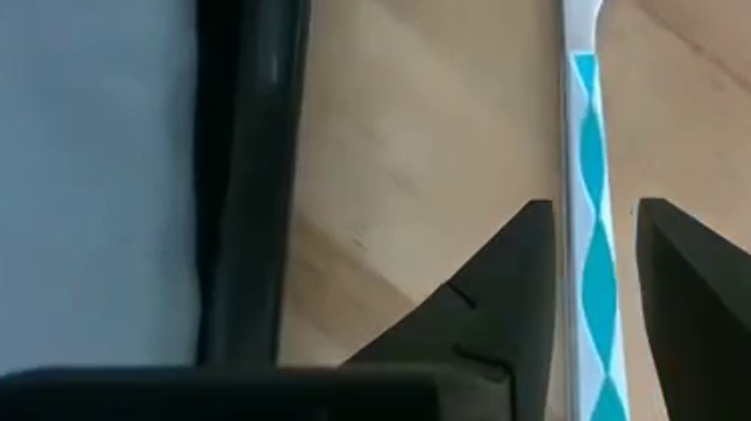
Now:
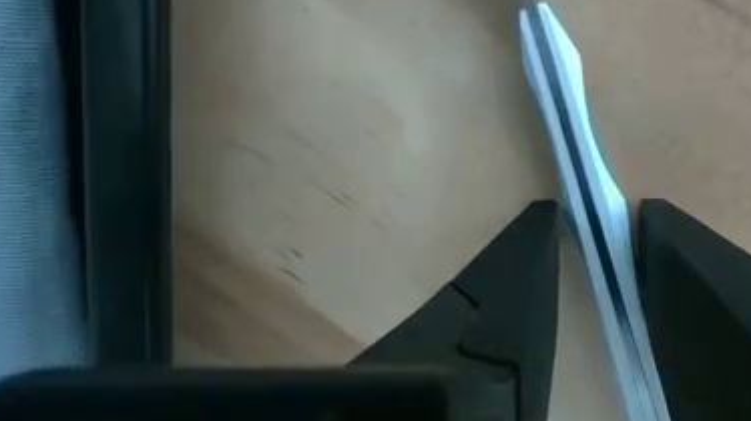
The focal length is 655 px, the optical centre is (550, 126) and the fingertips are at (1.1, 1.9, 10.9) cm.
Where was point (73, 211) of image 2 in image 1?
[202, 184]
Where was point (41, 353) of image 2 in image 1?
[160, 323]
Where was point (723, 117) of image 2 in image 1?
[698, 135]
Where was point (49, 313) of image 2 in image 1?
[167, 290]
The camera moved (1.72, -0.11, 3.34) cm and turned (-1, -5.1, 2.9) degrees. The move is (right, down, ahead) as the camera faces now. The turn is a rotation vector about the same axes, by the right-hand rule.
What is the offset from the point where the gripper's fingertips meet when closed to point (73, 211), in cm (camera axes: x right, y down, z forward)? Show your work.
Match in image 1: (202, 184)
Lens distortion: small
Without the rotation = (202, 184) rotated by (1, 5.1, -2.9) degrees = (277, 186)
Disparity in x = 277 - 73 = 204 px
Pixels from centre = 277 - 550 = -273 px
Depth = (focal length * move right - pixels from centre * move ahead) / disparity = (655 * 1.72 - (-273) * 3.34) / 204 = (1126.6 - (-911.82)) / 204 = 2038.42 / 204 = 10.0 cm
Right of the camera = (x - centre x) * depth / focal length = (73 - 550) * 10.0 / 655 = -7.3 cm
Down from the camera = (y - centre y) * depth / focal length = (211 - 126) * 10.0 / 655 = 1.3 cm
From the fingertips = (right, down, depth) - fingertips = (-7.3, 1.3, 10.0) - (1.1, 1.9, 10.9) = (-8.4, -0.6, -0.9) cm
Would the fingertips close on that exact spot? no
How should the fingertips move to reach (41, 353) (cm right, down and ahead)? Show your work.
Match in image 1: (160, 323)
Lens distortion: small
Without the rotation = (160, 323) rotated by (1, 5.1, -2.9) degrees = (246, 319)
Disparity in x = 246 - 41 = 205 px
Pixels from centre = 246 - 550 = -304 px
Depth = (focal length * move right - pixels from centre * move ahead) / disparity = (655 * 1.72 - (-304) * 3.34) / 205 = (1126.6 - (-1015.36)) / 205 = 2141.96 / 205 = 10.4 cm
Right of the camera ~ -8.2 cm
Down from the camera ~ 3.7 cm
From the fingertips = (right, down, depth) - fingertips = (-8.2, 3.7, 10.4) - (1.1, 1.9, 10.9) = (-9.3, 1.8, -0.5) cm
Would the fingertips close on that exact spot? no
